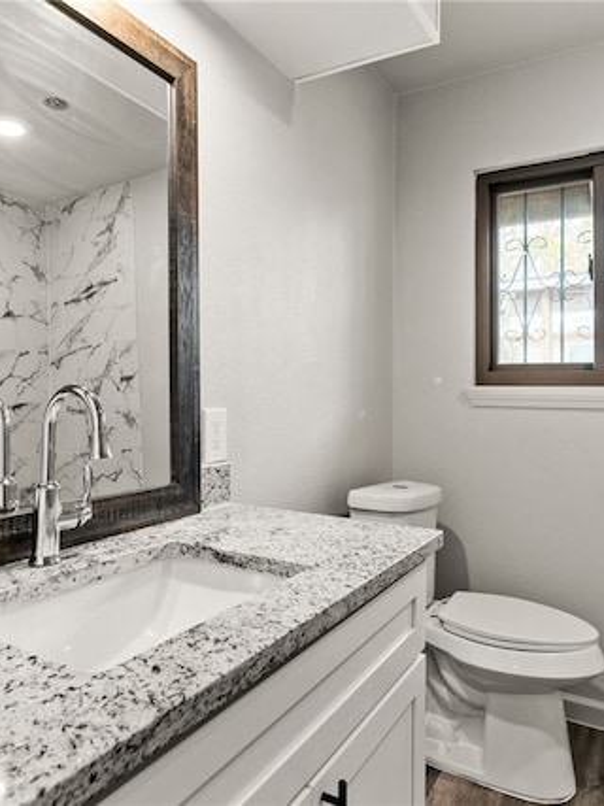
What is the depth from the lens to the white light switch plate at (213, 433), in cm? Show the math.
Edge pixels: (214, 407), (215, 465)
Real size across the view ~ 13.8 cm
Size in pixels = sqrt((215 - 214)**2 + (465 - 407)**2) = 58 px
Focal length ~ 590 px
Distance = focal length * real size / size in pixels = 590 * 13.8 / 58 = 140.4 cm
